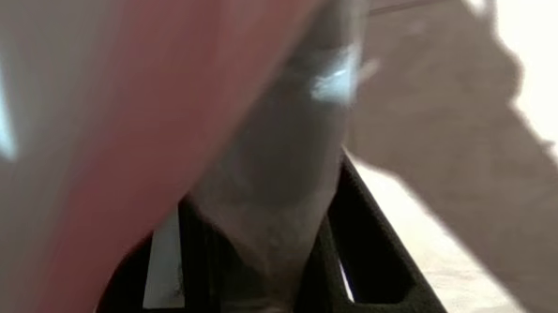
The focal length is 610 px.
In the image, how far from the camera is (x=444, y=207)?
0.47 metres

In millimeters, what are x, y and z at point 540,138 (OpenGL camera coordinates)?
(173, 13, -442)

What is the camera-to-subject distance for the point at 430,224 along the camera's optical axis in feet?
1.57

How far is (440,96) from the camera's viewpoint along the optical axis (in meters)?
0.41

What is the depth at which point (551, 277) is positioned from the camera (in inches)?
20.75

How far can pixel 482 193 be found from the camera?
465mm

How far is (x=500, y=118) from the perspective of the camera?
0.43m

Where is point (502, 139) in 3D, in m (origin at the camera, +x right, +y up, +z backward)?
(0.147, 0.012, -0.438)

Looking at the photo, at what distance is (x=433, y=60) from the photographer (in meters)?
0.39

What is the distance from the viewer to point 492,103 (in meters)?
0.42

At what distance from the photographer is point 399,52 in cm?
38.7
